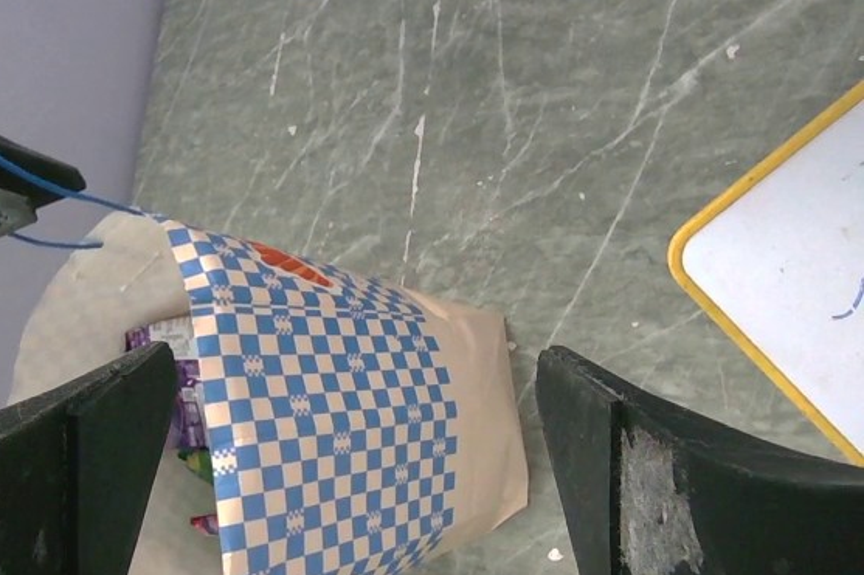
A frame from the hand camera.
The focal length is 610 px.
Q: The bag at (x=320, y=408), left of the hand or right of it?
A: Left
